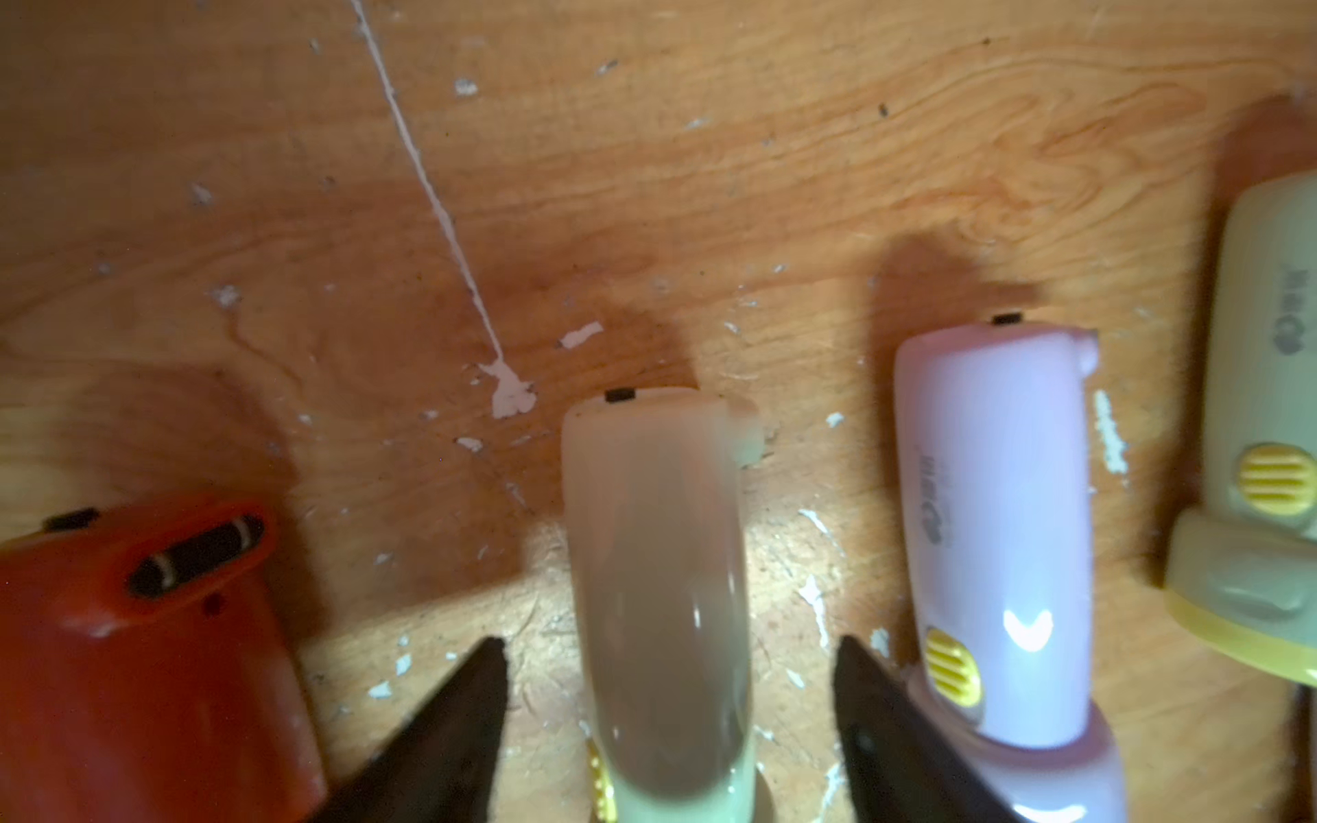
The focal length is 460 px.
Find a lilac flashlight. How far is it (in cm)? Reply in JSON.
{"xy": [997, 534], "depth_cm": 10.0}
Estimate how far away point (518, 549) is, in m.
0.11
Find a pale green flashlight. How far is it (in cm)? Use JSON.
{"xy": [652, 556], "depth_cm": 8.1}
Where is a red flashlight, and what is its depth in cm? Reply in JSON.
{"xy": [143, 642], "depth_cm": 7.2}
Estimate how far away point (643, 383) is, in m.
0.11
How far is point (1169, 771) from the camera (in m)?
0.17
